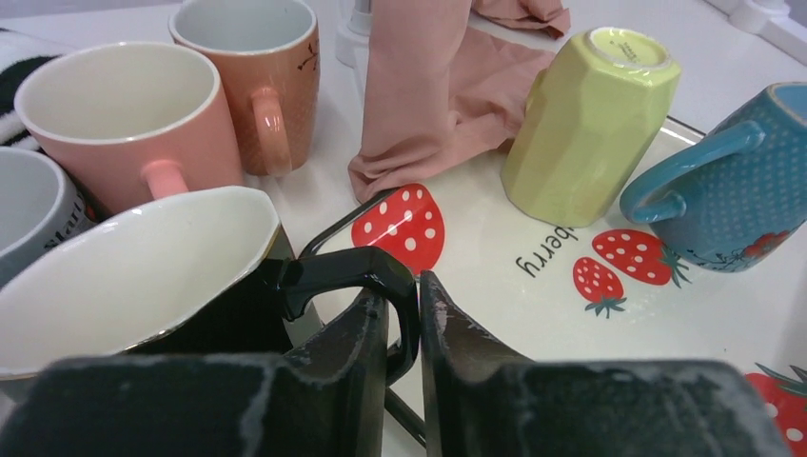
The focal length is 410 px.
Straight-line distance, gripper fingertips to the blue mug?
8.6 inches
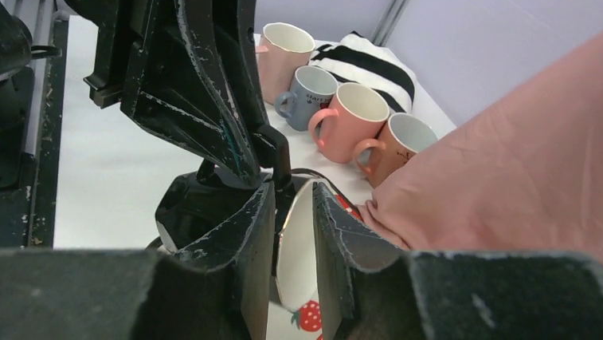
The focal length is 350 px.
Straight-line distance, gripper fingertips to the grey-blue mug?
14.4 inches
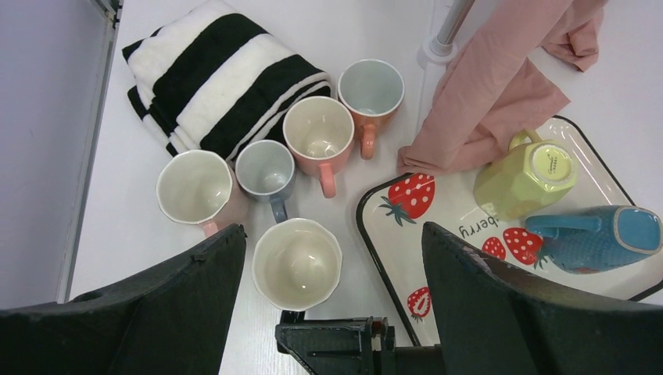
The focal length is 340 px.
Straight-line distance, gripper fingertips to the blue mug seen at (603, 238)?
14.1 inches
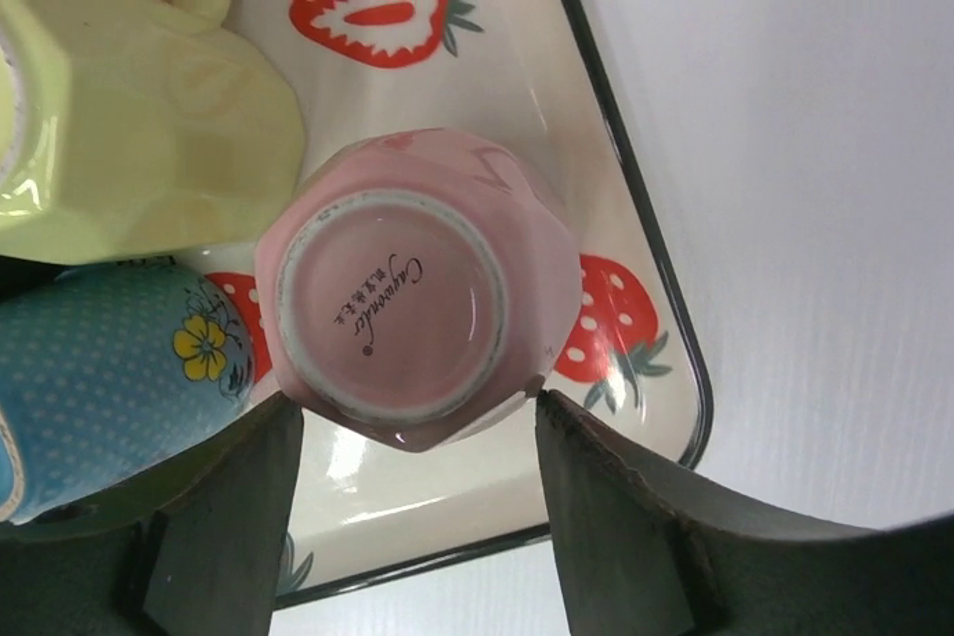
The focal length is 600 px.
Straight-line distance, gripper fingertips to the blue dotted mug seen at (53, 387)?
3.9 inches
